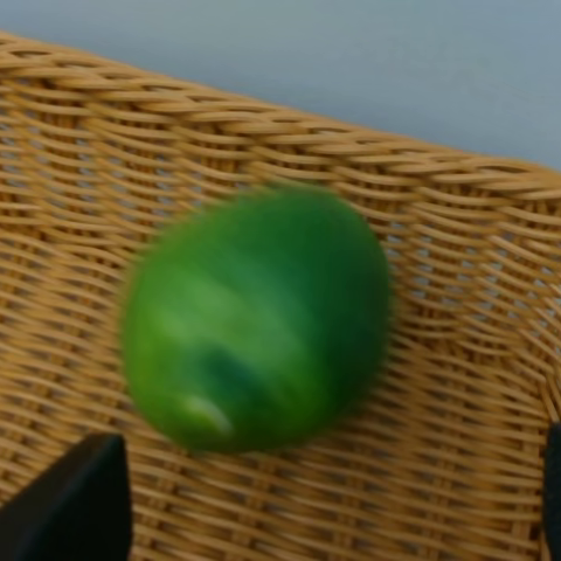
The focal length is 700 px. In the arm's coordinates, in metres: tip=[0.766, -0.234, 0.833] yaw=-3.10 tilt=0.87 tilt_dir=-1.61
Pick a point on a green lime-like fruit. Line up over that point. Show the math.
Green lime-like fruit: pixel (256, 321)
Where the gripper would land: (303, 537)
Gap right in the picture ~ -0.014 m
Gap up in the picture ~ 0.040 m
Picture right, in the arm's axes = (cos(yaw), sin(yaw)) = (cos(-3.10), sin(-3.10)) = (-0.999, -0.042)
Picture up, in the arm's axes = (-sin(yaw), cos(yaw)) = (0.042, -0.999)
Move = gap right * picture right + gap up * picture up = -0.014 * (-0.999, -0.042) + 0.040 * (0.042, -0.999) = (0.016, -0.039) m
Goal = tip + move = (0.766, -0.234) + (0.016, -0.039) = (0.782, -0.273) m
Distance to move = sqrt(0.016**2 + (-0.039)**2) = 0.042 m
Lined up to begin with (within 0.02 m)? 0.042 >= 0.02, so no
